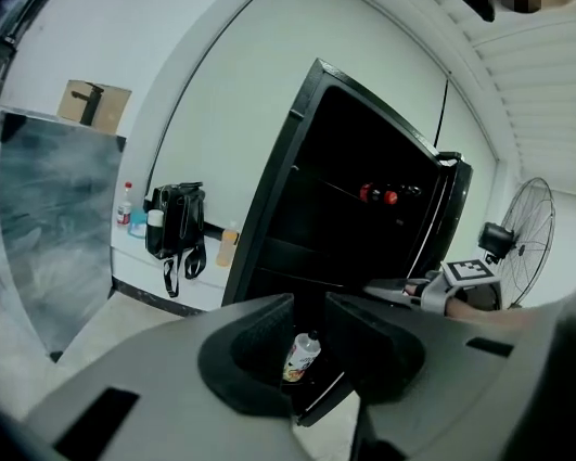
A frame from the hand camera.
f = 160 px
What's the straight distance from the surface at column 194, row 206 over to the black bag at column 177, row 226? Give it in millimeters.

119 millimeters

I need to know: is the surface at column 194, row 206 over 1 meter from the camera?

no

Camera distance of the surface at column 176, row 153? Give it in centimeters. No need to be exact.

75 centimeters

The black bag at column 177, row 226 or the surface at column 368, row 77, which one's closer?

the black bag at column 177, row 226

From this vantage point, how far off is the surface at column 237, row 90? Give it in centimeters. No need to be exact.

69 centimeters

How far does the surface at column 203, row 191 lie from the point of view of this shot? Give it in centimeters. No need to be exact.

76 centimeters

